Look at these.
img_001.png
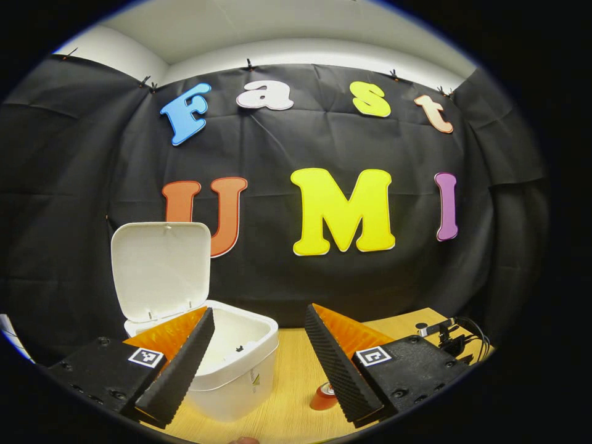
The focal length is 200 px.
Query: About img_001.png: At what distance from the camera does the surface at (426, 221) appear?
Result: 581 mm
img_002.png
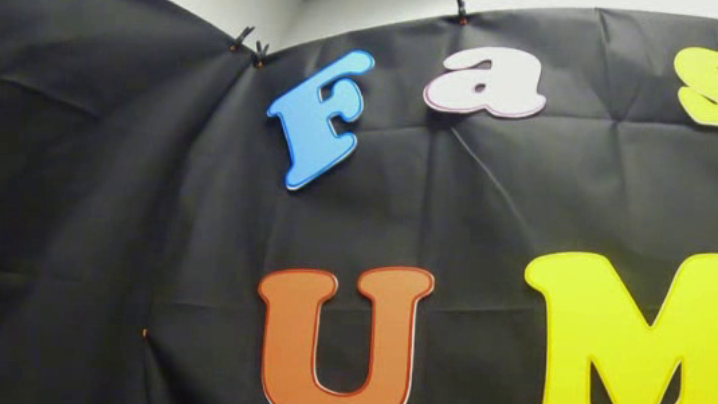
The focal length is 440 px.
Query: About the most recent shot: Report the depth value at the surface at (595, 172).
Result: 582 mm
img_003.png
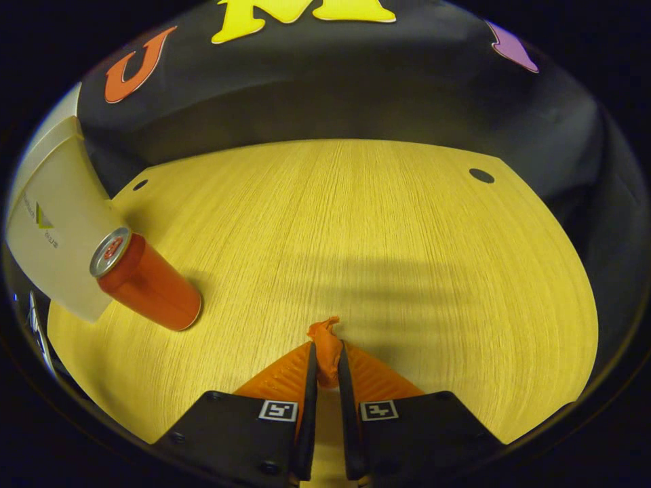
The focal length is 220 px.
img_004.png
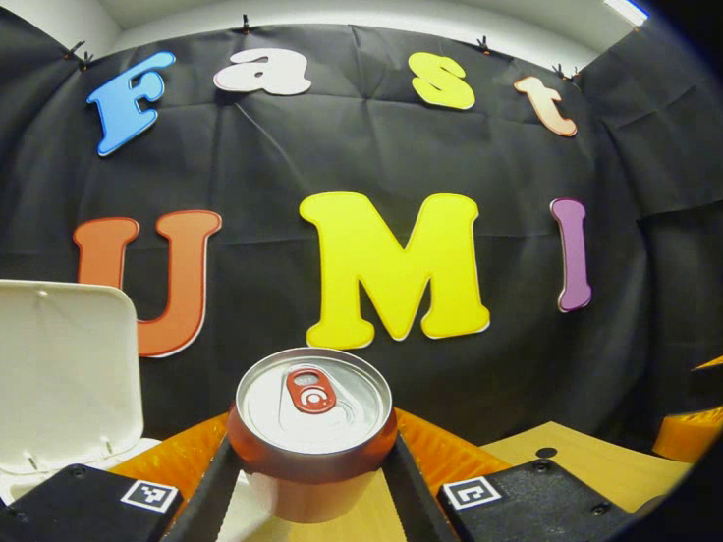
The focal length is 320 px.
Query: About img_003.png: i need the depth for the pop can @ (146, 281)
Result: 116 mm
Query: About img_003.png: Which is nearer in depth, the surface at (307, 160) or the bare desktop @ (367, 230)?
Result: the bare desktop @ (367, 230)
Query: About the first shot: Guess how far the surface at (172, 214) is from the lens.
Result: 570 mm
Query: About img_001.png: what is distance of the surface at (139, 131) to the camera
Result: 553 mm
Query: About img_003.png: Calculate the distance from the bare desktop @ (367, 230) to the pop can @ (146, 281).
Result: 222 mm
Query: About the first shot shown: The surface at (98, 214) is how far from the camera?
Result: 452 mm
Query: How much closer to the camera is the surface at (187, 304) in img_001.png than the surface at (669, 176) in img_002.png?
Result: 233 mm
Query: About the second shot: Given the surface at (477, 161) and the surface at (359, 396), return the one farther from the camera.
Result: the surface at (477, 161)
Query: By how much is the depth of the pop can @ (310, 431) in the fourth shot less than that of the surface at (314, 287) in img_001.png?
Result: 483 mm
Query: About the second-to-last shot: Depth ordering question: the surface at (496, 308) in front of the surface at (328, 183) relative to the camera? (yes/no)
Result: yes
